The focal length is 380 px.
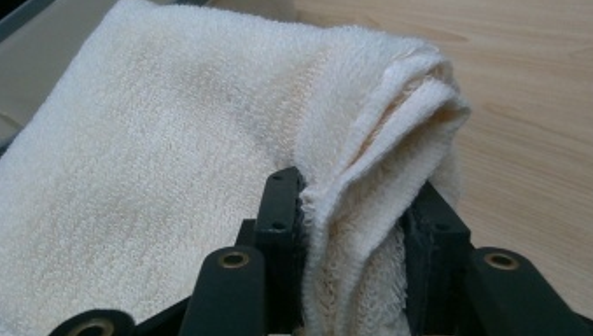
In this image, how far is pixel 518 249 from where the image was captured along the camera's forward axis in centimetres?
17.1

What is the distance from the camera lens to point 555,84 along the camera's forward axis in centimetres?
21.4

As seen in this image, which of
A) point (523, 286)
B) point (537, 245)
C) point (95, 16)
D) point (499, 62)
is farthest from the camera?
point (95, 16)

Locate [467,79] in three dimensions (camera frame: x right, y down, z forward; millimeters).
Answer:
(109, -56, 239)

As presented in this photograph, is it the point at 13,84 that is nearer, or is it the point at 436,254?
the point at 436,254

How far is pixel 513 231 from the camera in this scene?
0.18 m

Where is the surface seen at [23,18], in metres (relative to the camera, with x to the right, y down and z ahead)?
(-0.240, -0.132, 0.344)

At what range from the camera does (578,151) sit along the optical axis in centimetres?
18.8

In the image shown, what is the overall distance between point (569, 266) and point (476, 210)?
0.149ft

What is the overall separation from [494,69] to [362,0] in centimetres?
13.9

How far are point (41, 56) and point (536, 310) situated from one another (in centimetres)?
42.7

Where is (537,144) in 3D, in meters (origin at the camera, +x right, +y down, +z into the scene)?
(0.129, -0.013, 0.197)

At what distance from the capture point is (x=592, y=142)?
0.19 metres

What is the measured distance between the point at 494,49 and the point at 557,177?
0.10 meters

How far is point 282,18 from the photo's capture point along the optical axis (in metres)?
0.32

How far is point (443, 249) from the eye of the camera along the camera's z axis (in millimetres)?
71

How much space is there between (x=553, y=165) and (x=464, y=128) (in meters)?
0.05

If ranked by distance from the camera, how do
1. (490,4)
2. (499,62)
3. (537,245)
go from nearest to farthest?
(537,245), (499,62), (490,4)

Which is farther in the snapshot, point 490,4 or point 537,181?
point 490,4

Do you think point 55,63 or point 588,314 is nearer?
point 588,314

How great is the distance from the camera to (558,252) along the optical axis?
16.4 centimetres

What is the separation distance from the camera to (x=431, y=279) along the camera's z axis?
7.4 centimetres

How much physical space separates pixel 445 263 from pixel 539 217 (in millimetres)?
136
